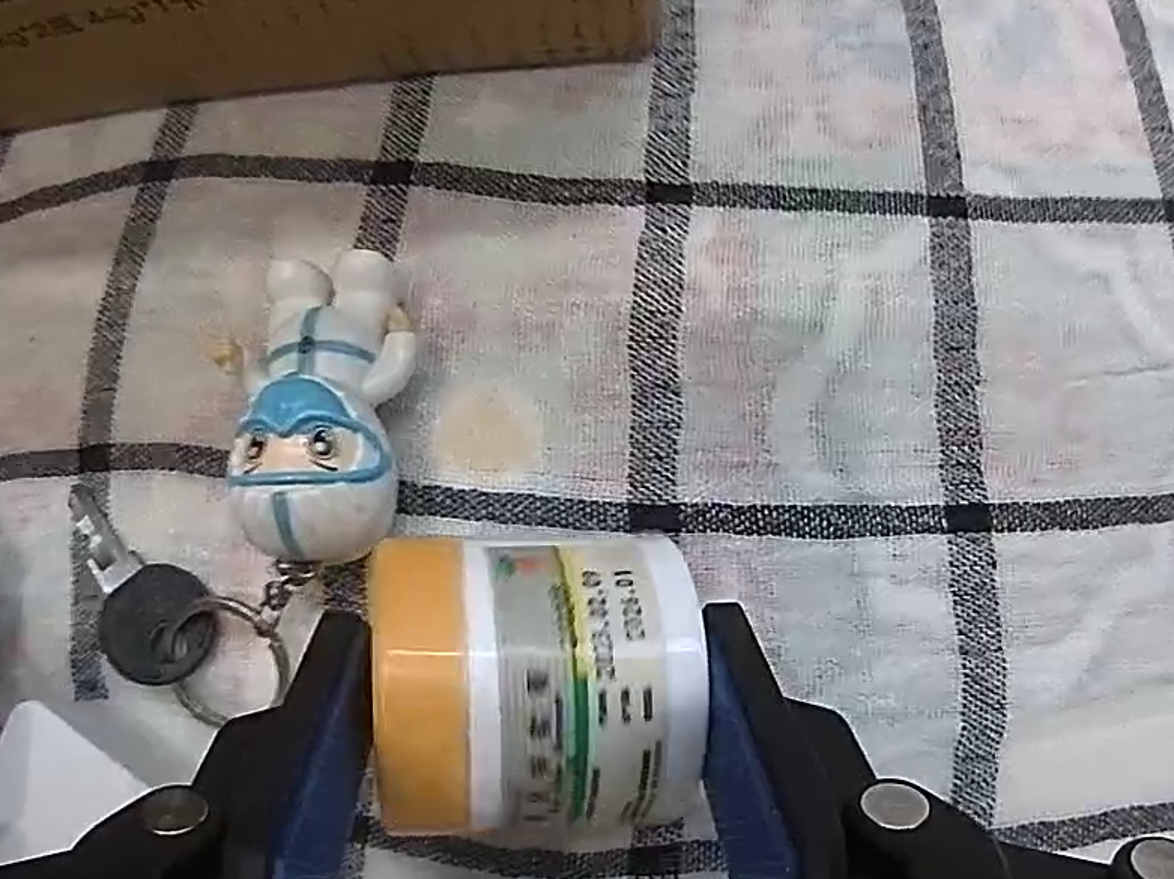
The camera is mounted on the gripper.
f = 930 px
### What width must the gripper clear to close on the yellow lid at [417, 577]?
1.1 cm

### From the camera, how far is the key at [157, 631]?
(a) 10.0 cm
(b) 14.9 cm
b

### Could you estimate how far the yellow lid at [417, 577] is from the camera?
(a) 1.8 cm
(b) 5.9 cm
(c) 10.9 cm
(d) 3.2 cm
c

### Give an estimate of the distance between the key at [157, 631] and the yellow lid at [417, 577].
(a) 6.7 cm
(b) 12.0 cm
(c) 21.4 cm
a

